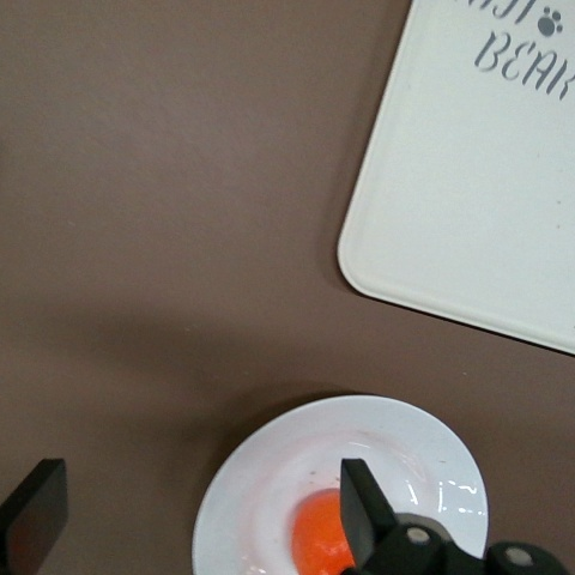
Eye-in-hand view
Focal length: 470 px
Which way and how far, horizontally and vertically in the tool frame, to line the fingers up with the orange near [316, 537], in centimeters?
6.8 centimeters right, then 12.4 centimeters down.

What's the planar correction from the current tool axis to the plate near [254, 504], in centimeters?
2.6 centimeters right, then 11.5 centimeters down.

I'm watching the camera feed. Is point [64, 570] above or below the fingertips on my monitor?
Below.

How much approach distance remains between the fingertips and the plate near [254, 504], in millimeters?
Roughly 177 millimeters.

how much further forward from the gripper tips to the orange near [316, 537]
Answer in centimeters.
Roughly 15.1 centimeters.

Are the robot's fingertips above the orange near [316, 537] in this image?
Yes.

